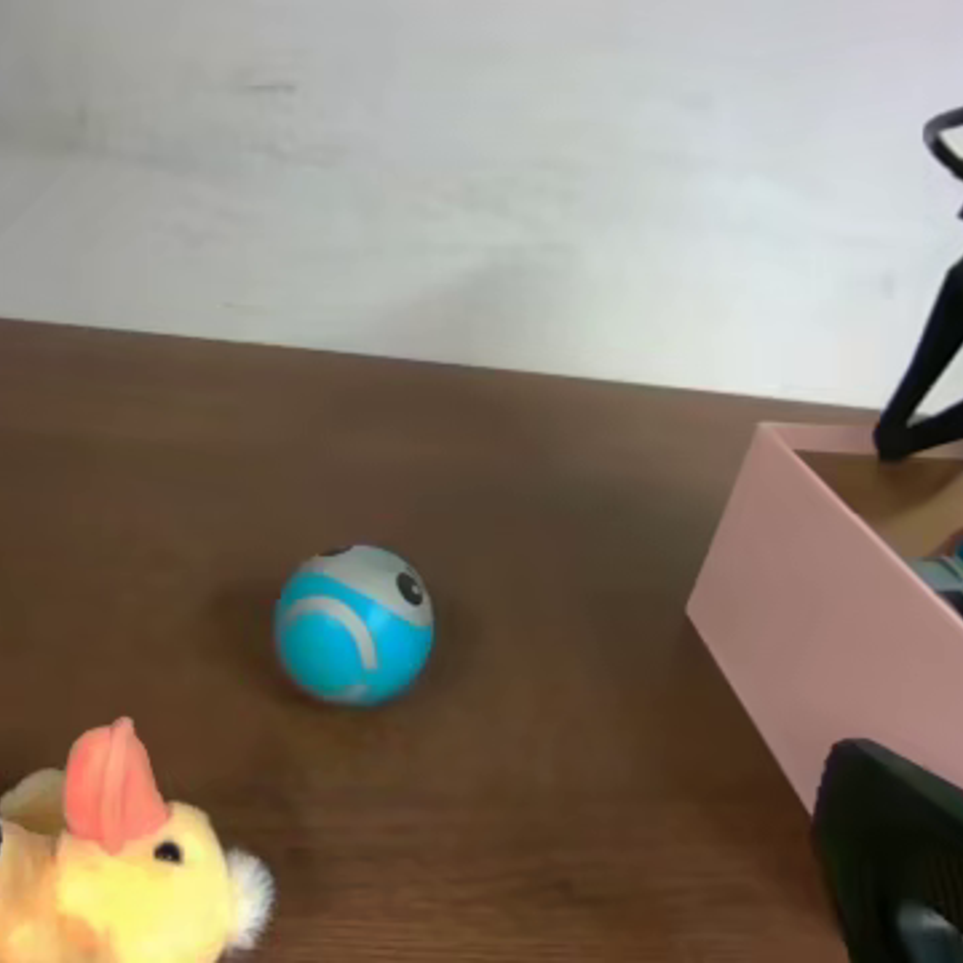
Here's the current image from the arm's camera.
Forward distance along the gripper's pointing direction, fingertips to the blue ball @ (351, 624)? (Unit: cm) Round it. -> 17 cm
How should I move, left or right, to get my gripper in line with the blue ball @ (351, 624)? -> left
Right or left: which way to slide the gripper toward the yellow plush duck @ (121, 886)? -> left
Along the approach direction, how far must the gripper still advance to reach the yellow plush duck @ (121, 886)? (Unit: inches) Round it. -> 3 in
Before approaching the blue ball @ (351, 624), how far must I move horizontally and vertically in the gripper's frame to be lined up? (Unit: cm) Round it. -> 2 cm to the left, 10 cm down
